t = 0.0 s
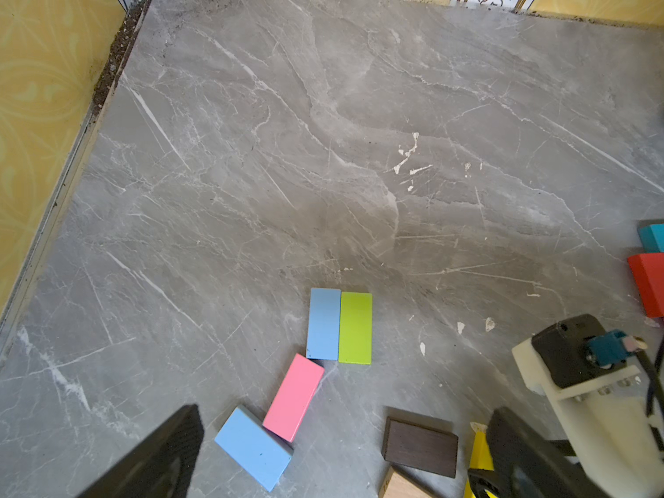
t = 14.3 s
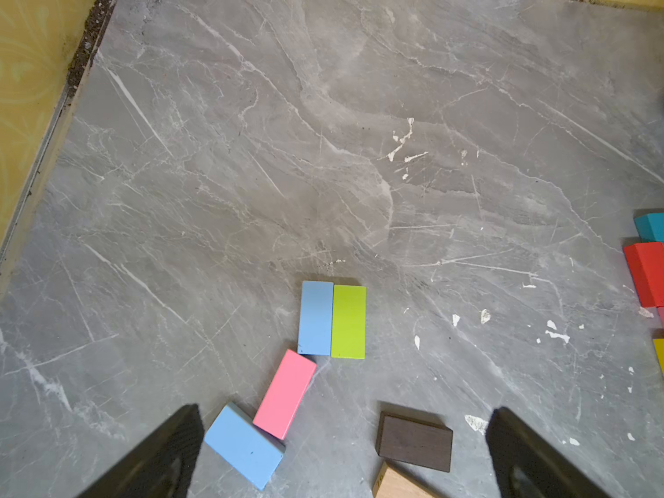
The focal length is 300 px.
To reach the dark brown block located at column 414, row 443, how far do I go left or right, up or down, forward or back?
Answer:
6.2 cm right, 14.9 cm down, 8.9 cm forward
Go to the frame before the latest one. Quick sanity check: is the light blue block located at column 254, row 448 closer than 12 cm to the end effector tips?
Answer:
nope
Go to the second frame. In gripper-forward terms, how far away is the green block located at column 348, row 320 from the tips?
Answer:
14.9 cm
